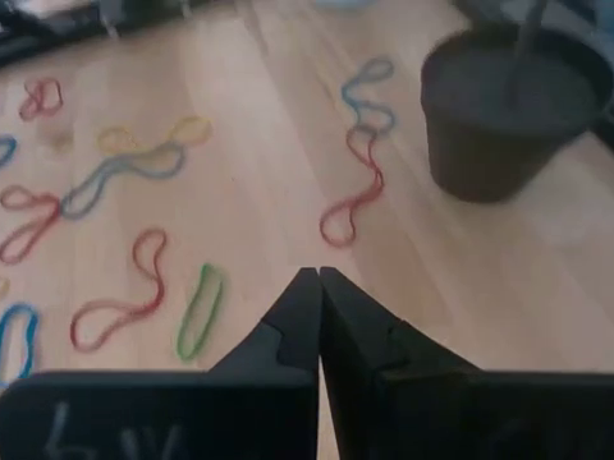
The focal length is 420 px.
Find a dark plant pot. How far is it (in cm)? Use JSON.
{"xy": [493, 148], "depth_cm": 27.6}
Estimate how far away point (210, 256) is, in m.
0.359
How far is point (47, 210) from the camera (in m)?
0.419
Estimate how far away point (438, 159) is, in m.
0.334
